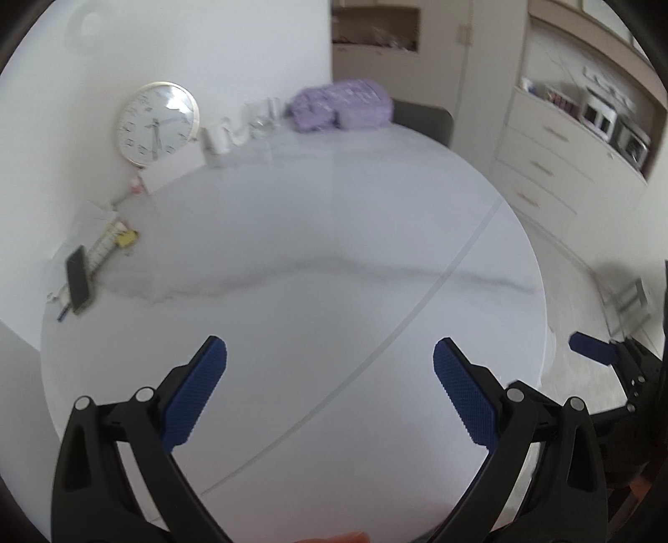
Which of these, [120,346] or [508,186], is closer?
[120,346]

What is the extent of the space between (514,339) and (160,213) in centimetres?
77.4

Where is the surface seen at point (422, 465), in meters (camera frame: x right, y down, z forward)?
(0.112, 0.233, 0.229)

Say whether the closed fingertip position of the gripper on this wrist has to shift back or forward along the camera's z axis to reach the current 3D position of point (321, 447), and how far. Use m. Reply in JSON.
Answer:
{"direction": "forward", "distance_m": 0.122}

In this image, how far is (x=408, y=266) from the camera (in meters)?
0.408

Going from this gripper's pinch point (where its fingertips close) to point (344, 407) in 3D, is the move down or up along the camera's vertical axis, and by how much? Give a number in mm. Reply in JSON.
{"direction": "down", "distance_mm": 129}

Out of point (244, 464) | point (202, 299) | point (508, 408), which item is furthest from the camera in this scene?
point (202, 299)

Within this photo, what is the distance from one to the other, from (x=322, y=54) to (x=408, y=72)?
4.213 ft

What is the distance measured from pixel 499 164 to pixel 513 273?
5.637 feet

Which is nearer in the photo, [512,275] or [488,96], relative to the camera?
[512,275]

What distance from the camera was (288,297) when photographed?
1.238ft

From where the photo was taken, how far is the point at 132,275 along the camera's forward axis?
1.344ft

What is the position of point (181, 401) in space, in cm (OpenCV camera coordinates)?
(-5.2, 4.6, 7.1)

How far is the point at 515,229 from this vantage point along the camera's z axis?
1.524 feet

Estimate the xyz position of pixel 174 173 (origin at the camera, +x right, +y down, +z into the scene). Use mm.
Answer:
(-436, -278, 591)

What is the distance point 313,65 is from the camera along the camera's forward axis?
786 mm

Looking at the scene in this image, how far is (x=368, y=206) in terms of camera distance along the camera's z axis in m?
0.499

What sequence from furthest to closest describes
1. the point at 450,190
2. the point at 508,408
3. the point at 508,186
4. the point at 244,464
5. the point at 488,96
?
the point at 508,186 > the point at 488,96 > the point at 450,190 > the point at 244,464 > the point at 508,408

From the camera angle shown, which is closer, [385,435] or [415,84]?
[385,435]

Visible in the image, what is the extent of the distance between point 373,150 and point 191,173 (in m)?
0.521

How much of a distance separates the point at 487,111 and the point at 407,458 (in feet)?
6.796

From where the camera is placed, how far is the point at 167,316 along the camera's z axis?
35.7cm

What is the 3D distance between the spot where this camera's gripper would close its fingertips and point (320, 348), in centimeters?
21.0

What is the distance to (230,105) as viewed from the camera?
676mm

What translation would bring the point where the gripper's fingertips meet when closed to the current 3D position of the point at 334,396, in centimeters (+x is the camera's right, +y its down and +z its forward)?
(0.7, 11.8, 16.0)

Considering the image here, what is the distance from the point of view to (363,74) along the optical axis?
1.864 meters

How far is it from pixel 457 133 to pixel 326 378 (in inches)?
82.84
